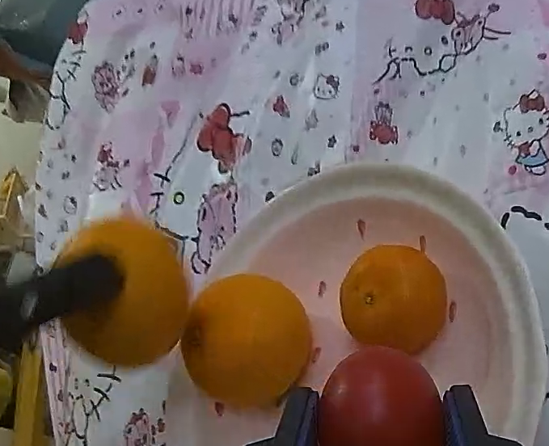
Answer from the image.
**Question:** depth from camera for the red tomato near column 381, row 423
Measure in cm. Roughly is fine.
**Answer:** 10 cm

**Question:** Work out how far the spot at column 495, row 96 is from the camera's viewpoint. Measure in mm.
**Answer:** 206 mm

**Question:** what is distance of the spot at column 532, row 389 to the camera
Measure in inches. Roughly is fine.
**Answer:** 5 in

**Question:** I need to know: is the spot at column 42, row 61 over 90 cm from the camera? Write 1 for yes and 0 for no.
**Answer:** 0

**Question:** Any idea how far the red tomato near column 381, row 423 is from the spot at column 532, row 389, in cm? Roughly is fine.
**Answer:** 7 cm

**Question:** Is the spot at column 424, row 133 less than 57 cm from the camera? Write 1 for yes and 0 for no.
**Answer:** 1

